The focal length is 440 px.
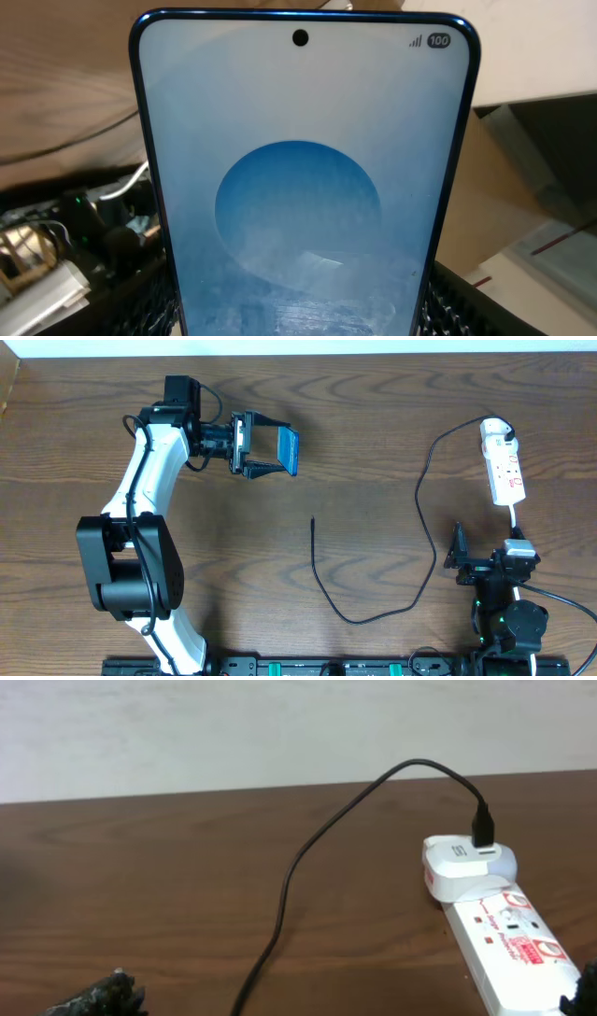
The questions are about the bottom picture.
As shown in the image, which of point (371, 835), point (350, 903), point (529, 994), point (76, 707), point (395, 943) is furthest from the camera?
point (76, 707)

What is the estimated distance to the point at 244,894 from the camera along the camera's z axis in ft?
1.37

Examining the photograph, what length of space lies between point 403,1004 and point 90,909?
295mm

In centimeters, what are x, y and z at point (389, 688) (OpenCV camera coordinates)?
(11.8, -20.6, 55.6)

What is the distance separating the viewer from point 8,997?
0.34 metres

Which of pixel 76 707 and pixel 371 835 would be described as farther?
pixel 76 707

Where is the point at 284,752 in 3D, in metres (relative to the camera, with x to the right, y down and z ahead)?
(-0.018, -0.130, 0.605)

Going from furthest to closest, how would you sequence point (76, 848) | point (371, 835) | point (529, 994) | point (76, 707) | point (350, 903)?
point (76, 707) → point (76, 848) → point (371, 835) → point (350, 903) → point (529, 994)

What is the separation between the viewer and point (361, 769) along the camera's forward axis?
61.4cm

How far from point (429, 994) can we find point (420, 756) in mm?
392

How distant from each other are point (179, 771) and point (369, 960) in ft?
1.35

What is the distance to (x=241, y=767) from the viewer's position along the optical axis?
2.026 ft

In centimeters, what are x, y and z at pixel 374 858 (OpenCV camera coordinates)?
(8.0, 1.0, 44.8)

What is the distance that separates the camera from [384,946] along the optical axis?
33.7 centimetres

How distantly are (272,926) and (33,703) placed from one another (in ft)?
1.47

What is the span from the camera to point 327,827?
1.590 feet

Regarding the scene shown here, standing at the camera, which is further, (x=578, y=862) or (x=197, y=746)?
(x=197, y=746)

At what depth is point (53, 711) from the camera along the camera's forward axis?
58.6 centimetres

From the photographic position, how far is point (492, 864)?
1.069 feet

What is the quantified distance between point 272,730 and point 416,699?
19.5 cm

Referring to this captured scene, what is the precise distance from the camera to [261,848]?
1.592ft

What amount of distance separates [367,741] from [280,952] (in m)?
0.35

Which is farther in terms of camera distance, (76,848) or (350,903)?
(76,848)
